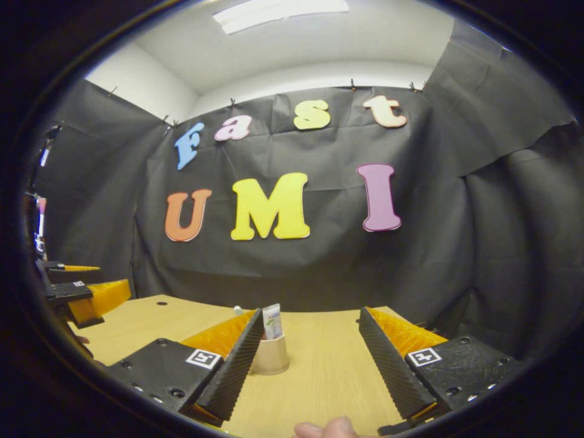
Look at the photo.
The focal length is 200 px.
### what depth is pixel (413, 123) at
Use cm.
70.2 cm

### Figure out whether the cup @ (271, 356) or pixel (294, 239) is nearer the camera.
The cup @ (271, 356)

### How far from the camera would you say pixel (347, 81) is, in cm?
102.6 cm

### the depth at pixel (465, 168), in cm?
54.8 cm

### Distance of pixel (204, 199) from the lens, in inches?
35.7 in

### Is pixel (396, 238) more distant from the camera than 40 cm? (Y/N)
Y

